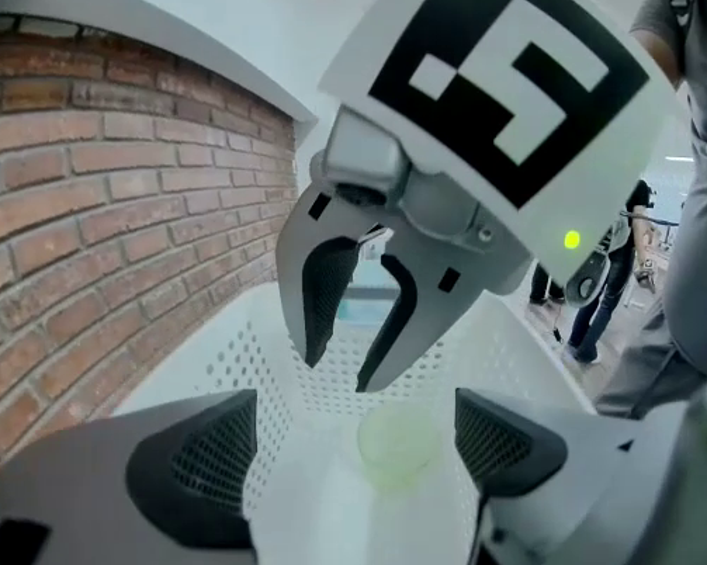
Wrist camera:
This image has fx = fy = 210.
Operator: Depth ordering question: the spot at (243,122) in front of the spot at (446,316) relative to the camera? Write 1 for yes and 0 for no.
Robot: 0
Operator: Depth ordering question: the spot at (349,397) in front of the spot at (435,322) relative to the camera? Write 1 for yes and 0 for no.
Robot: 0
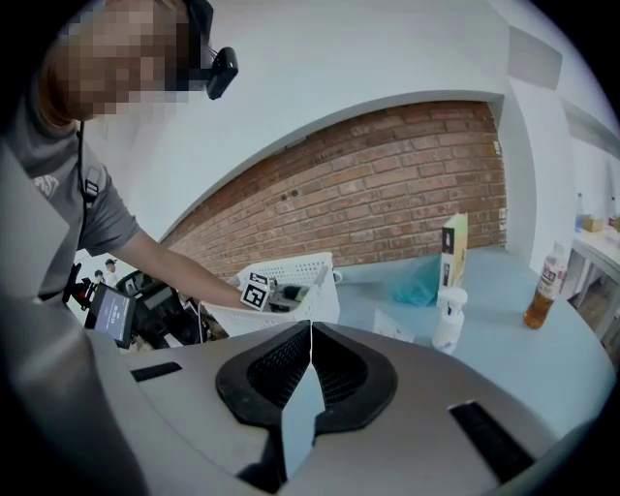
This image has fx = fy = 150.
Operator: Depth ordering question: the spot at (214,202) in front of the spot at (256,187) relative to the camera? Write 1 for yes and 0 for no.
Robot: 0
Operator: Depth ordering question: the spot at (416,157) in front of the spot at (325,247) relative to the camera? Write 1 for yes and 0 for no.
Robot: 1
